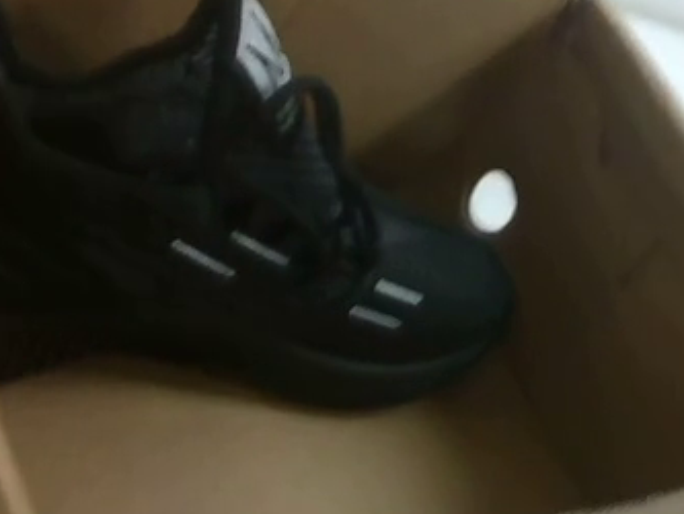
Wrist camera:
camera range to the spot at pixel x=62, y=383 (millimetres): 390
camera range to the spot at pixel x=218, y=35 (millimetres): 355
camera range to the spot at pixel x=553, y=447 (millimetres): 507
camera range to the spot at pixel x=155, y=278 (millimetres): 358
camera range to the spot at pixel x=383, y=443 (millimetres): 453
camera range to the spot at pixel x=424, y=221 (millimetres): 459
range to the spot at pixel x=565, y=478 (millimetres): 499
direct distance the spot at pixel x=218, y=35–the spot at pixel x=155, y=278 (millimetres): 70
